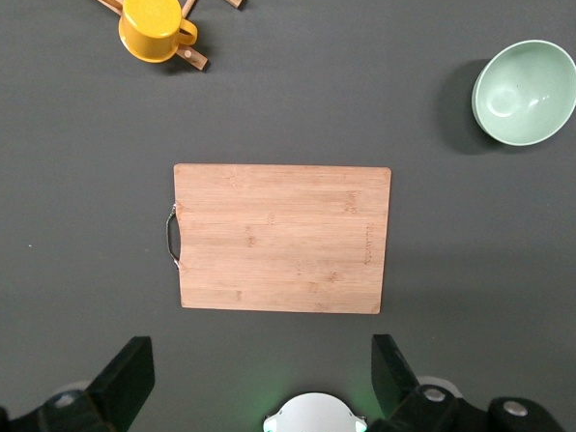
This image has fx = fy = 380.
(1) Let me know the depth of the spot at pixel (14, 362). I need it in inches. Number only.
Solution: 26.5
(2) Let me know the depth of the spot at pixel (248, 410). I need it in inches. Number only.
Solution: 26.8
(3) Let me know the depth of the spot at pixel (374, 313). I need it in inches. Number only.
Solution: 24.4
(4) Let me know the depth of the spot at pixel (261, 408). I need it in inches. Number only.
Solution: 26.8
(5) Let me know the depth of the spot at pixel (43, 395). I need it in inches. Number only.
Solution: 27.1
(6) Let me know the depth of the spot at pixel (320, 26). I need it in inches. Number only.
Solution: 21.1
